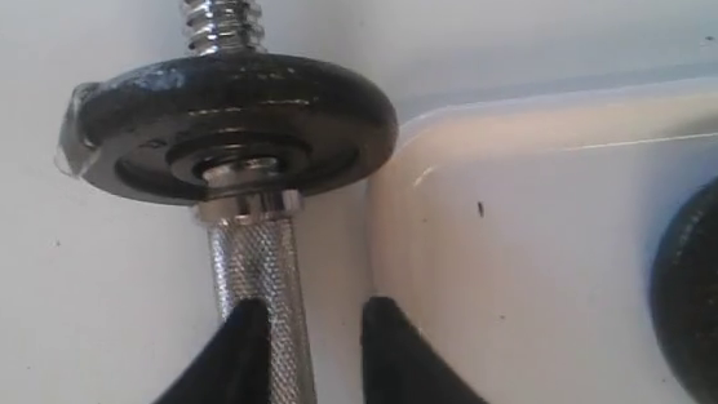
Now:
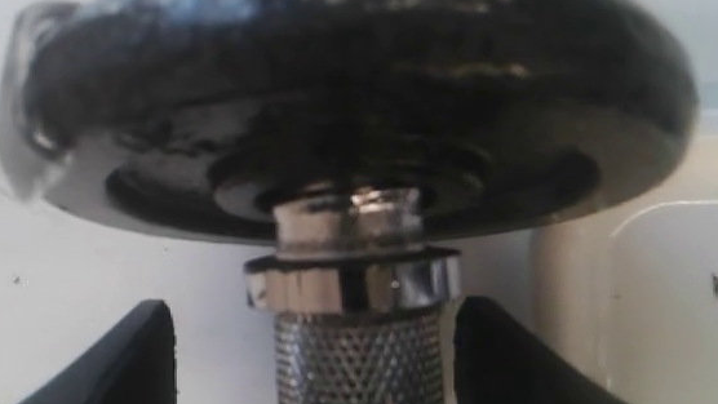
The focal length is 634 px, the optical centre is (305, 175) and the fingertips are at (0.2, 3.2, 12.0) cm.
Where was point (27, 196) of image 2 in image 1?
[78, 173]
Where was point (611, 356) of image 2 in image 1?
[422, 254]
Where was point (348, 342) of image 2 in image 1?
[241, 234]
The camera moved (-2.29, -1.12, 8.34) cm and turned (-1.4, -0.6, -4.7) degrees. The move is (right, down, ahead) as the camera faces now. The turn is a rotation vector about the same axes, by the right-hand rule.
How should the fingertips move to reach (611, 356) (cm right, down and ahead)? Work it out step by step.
Same point in image 1: (422, 254)
Lens distortion: small
Corrected for the turn = (422, 254) rotated by (1.4, 0.6, 4.7) degrees = (422, 248)
Parallax in x = 422 − 611 = -189 px
Pixels from centre = 422 − 305 = 117 px
Depth = (focal length × move right − pixels from centre × move ahead) ÷ parallax = (634 × (-2.29) − 117 × 8.34) ÷ (-189) = (-1451.86 − 975.78) ÷ (-189) = -2427.64 ÷ (-189) = 12.8 cm
Right of the camera = (x − centre x) × depth ÷ focal length = (611 − 305) × 12.8 ÷ 634 = 6.2 cm
Down from the camera = (y − centre y) × depth ÷ focal length = (356 − 175) × 12.8 ÷ 634 = 3.7 cm
From the fingertips = (right, down, depth) − fingertips = (6.2, 3.7, 12.8) − (0.2, 3.2, 12.0) = (6.0, 0.5, 0.8) cm
Between the fingers? no
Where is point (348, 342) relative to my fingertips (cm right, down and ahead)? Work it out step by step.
Same point in image 1: (241, 234)
Lens distortion: small
Corrected for the turn = (241, 234) rotated by (1.4, 0.6, 4.7) degrees = (244, 213)
Parallax in y = 213 − 342 = -129 px
Pixels from centre = 213 − 175 = 38 px
Depth = (focal length × move down − pixels from centre × move ahead) ÷ parallax = (634 × (-1.12) − 38 × 8.34) ÷ (-129) = (-710.08 − 316.92) ÷ (-129) = -1027 ÷ (-129) = 8.0 cm
Right of the camera = (x − centre x) × depth ÷ focal length = (348 − 305) × 8.0 ÷ 634 = 0.5 cm
Down from the camera = (y − centre y) × depth ÷ focal length = (342 − 175) × 8.0 ÷ 634 = 2.1 cm
From the fingertips = (right, down, depth) − fingertips = (0.5, 2.1, 8.0) − (0.2, 3.2, 12.0) = (0.3, -1.1, -4.0) cm
Between the fingers? no
